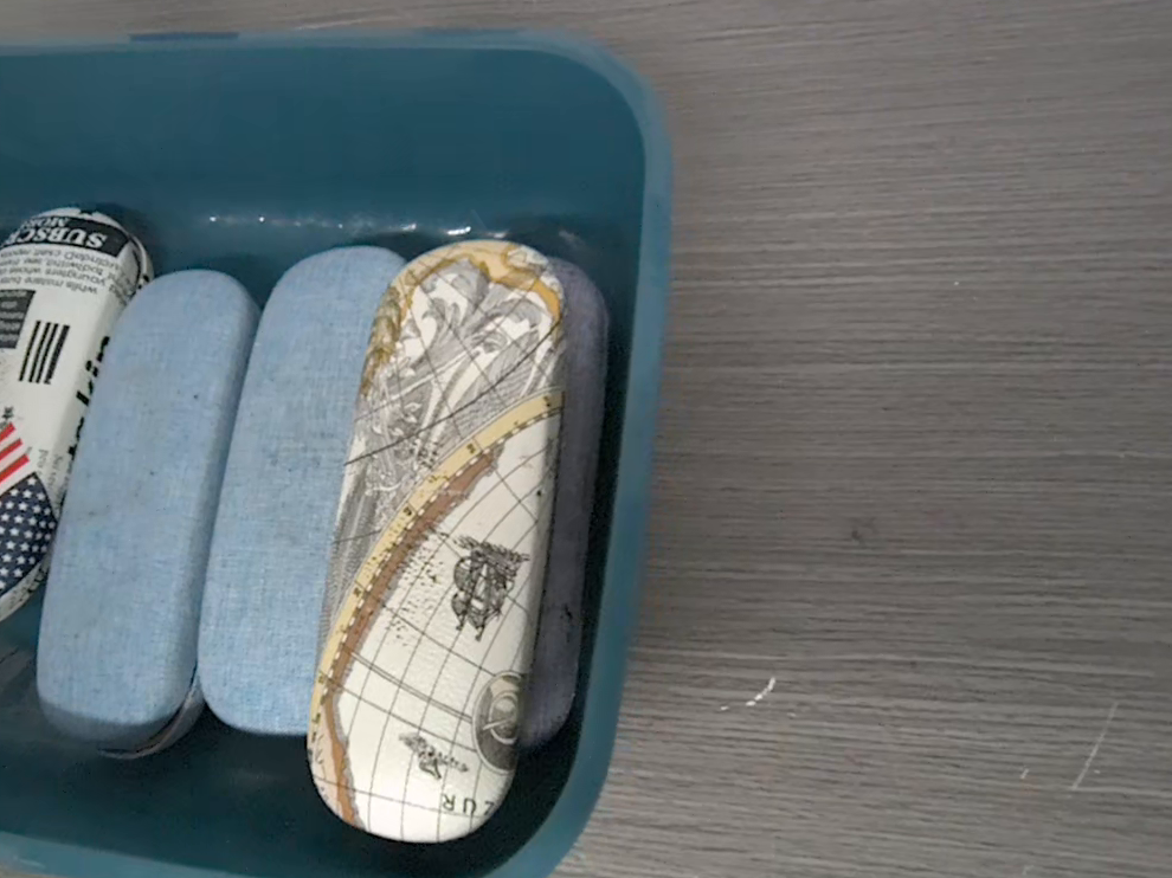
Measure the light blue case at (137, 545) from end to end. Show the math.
Actual span ~ 15.6 cm
Endpoints: (107, 750), (179, 273)
Apparent span = sqrt((179 - 107)**2 + (750 - 273)**2) = 482 px
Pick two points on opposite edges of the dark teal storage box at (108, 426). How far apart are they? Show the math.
Actual span ~ 24.9 cm
Endpoints: (32, 870), (175, 38)
Apparent span = sqrt((175 - 32)**2 + (870 - 38)**2) = 844 px
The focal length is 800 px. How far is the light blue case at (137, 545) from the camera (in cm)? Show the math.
Distance from the camera = focal length * actual span / apparent span = 800 * 15.6 / 482 = 25.9 cm
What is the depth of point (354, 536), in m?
0.22
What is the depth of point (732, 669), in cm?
25.6
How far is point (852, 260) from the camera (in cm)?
29.1
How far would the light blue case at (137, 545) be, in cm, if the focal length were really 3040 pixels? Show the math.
Distance from the camera = focal length * actual span / apparent span = 3040 * 15.6 / 482 = 98.4 cm
